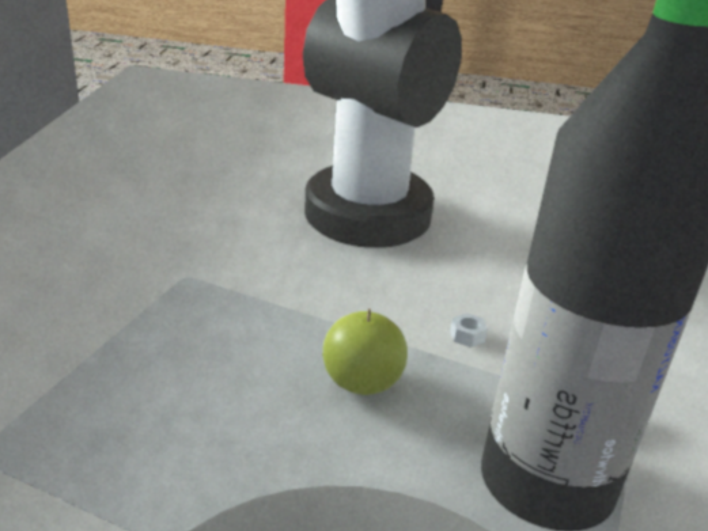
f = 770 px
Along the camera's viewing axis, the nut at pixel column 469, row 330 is 62.1 cm out.
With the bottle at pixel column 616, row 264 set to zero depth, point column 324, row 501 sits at 7.9 cm.
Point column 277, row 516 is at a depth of 44.4 cm.
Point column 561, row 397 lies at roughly 42.4 cm from the camera.
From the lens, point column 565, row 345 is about 40.9 cm away.
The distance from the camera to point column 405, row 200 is 76.1 cm.
